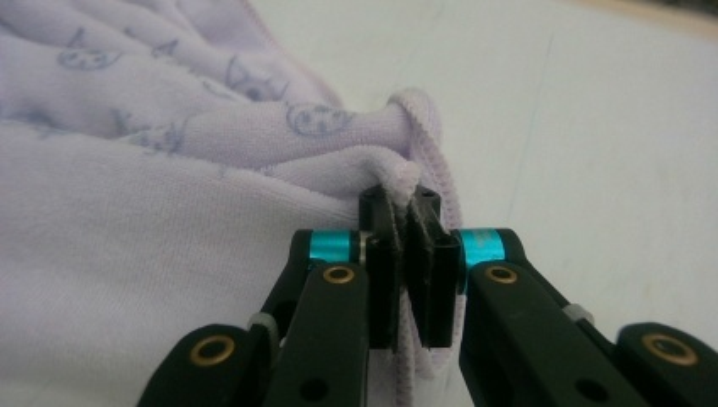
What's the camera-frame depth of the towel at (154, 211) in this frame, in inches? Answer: about 4.6 in
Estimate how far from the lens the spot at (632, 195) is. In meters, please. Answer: about 0.161 m
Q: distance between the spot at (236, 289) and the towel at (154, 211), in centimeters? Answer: about 3.7 cm
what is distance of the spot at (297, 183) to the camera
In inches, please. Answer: about 5.0 in
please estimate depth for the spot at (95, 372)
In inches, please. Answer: about 3.7 in
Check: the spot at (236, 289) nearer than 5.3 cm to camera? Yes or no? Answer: no
